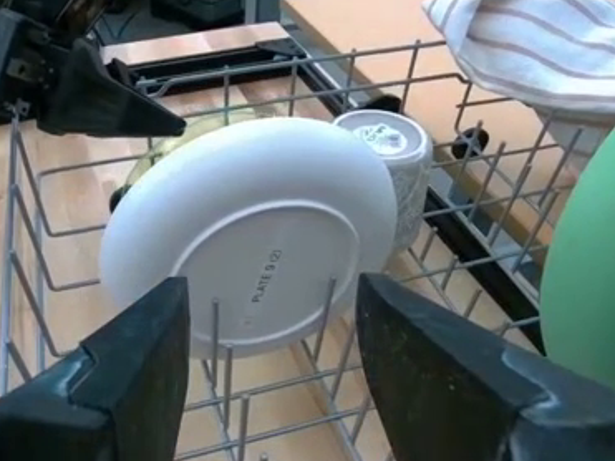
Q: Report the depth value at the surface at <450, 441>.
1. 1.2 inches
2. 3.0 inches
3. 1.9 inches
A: 2
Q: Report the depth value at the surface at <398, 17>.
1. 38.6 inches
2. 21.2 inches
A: 1
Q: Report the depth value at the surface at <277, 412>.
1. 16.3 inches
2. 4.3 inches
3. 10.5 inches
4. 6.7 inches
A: 1
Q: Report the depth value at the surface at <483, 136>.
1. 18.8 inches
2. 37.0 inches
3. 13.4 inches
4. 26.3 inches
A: 4
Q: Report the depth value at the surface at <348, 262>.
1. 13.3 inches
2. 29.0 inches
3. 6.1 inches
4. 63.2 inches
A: 1
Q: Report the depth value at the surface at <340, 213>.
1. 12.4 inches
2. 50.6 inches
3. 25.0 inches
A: 1
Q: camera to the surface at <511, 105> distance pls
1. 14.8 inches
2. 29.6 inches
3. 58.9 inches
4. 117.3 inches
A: 2
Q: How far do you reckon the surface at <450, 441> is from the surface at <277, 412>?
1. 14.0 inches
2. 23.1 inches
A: 1
